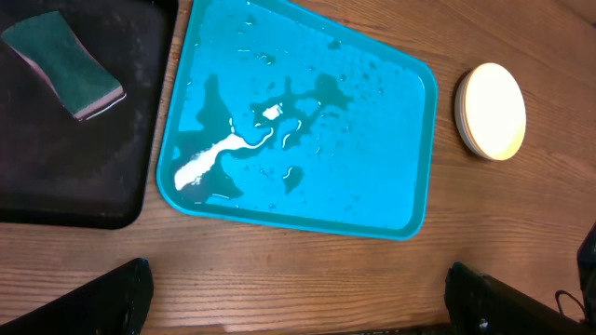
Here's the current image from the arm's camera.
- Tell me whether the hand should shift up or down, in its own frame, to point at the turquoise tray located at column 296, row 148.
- down
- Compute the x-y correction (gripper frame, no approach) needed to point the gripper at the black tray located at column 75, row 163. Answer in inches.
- left: 9.2 inches; down: 2.4 inches
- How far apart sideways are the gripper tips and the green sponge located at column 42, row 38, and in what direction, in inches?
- left: 9.6 inches
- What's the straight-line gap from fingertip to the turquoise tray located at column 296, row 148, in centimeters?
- 33.3 centimeters
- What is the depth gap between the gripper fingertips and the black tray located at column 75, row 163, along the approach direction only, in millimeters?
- 214 millimeters
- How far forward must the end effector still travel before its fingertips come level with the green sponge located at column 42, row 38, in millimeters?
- 238 millimeters
